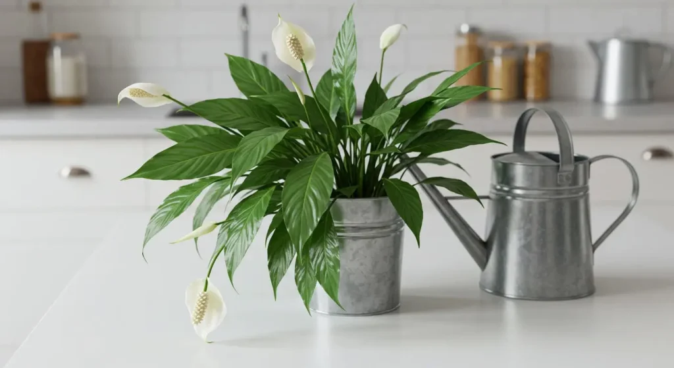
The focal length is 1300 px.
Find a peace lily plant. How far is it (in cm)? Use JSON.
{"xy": [299, 159], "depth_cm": 158.1}
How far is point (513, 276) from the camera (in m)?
1.658
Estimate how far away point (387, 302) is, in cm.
161.1
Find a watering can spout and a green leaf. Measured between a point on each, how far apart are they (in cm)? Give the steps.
Watering can spout: pixel (455, 221), depth ≈ 167.3 cm
Green leaf: pixel (191, 158), depth ≈ 151.2 cm
Offset in the image plane ≈ 33.0 cm
Depth offset = 167.3 − 151.2 = 16.1 cm
Total distance = √(offset in the image plane² + depth offset²) = √(33.0² + 16.1²) = 36.7 cm
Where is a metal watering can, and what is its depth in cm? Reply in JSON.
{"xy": [535, 219], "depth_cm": 163.7}
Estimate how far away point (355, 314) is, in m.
1.598
